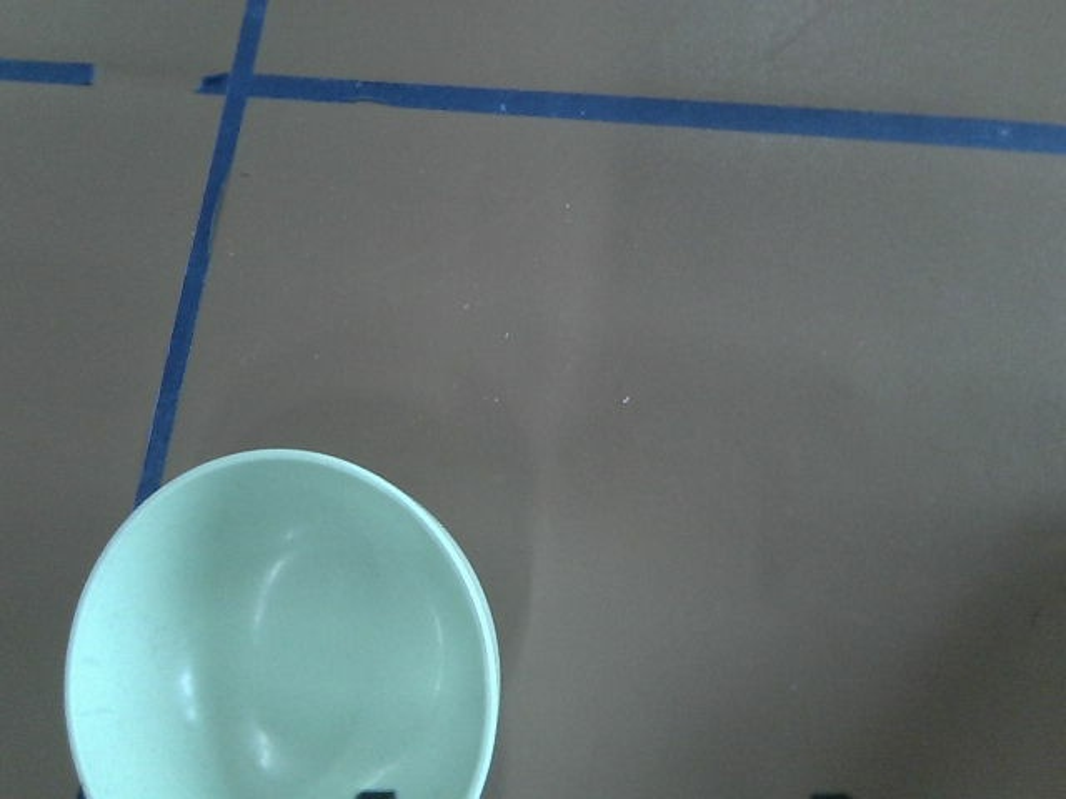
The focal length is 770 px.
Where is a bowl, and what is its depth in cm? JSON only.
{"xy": [283, 636], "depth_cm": 27.5}
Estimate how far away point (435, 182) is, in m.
0.287
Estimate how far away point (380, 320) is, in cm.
28.5
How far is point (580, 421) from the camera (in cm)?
26.5
